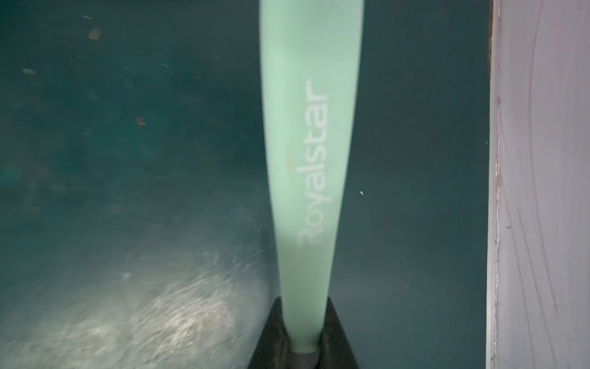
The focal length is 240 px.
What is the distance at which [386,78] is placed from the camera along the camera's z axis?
0.21m

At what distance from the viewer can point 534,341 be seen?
0.25 metres

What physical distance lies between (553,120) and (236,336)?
342 millimetres

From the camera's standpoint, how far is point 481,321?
240 millimetres

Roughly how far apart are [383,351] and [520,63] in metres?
0.29

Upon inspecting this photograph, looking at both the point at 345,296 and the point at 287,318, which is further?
the point at 345,296

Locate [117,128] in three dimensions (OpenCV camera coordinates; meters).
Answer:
(-0.126, -0.037, 0.172)

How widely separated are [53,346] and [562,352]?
1.406 feet

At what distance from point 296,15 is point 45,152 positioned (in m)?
0.21

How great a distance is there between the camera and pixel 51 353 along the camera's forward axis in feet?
0.57

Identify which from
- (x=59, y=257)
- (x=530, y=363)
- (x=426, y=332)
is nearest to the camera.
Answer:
(x=59, y=257)

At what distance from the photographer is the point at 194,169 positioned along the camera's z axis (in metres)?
0.18

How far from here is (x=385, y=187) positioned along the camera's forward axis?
0.21m

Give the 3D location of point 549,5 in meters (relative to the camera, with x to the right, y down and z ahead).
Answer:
(0.239, -0.156, 0.213)

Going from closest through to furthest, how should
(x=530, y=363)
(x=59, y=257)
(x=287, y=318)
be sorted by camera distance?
1. (x=287, y=318)
2. (x=59, y=257)
3. (x=530, y=363)

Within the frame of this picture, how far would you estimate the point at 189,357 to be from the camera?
7.40 inches

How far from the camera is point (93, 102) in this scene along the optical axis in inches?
6.63

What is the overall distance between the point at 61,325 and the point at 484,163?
1.212ft

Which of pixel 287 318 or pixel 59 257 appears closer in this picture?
pixel 287 318

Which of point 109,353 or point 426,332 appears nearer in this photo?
point 109,353

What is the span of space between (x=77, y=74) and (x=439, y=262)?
1.062ft

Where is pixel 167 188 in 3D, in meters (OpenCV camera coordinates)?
(-0.094, 0.002, 0.180)

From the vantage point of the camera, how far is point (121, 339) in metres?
0.18
